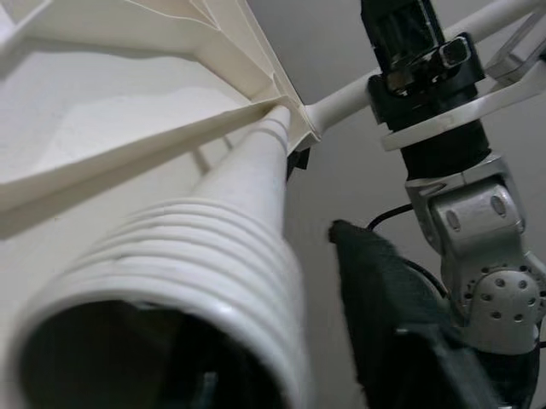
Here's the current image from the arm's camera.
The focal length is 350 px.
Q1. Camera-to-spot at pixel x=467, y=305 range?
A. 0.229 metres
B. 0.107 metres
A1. A

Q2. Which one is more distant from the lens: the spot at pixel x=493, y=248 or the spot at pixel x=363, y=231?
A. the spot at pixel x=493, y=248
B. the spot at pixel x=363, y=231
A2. A

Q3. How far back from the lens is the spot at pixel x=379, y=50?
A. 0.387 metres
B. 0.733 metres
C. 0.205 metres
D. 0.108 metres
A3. C

